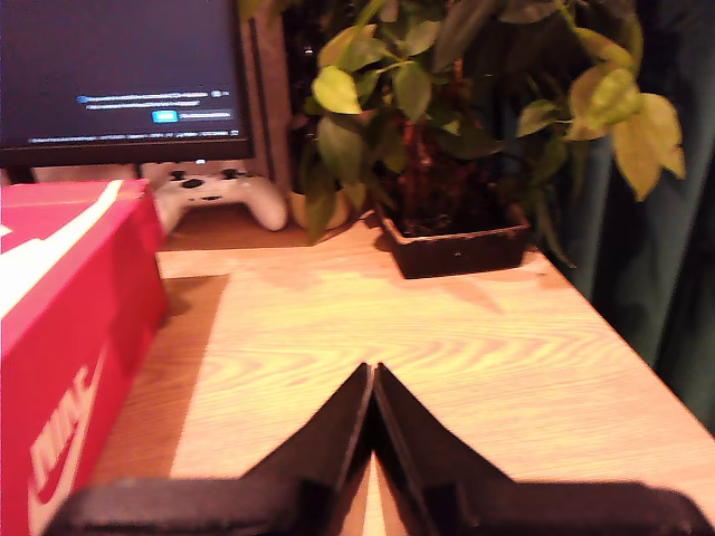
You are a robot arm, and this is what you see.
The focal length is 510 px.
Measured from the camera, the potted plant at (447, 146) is 427 mm away.
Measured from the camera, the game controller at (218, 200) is 553 mm away.
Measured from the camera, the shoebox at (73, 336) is 265 mm away.
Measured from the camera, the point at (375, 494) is 269 mm away.
